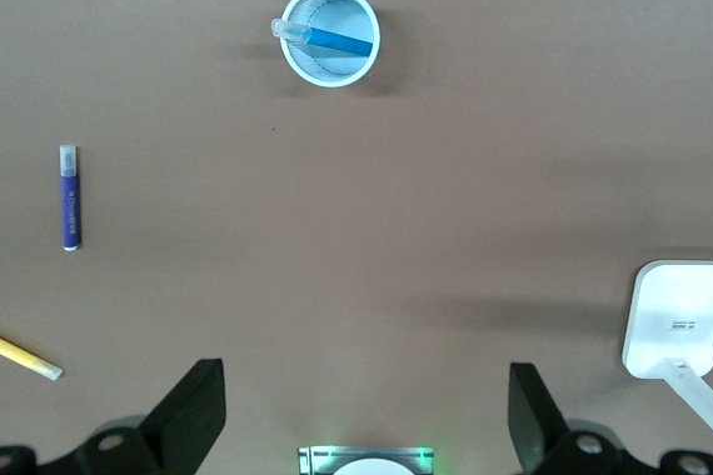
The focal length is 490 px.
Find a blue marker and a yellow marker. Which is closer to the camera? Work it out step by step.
Blue marker: pixel (70, 190), depth ≈ 56.8 cm
Yellow marker: pixel (51, 368), depth ≈ 64.6 cm
Depths: 56.8 < 64.6
Closer: blue marker
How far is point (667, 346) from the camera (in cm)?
62.4
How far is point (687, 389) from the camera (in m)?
0.583
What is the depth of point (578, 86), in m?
0.544
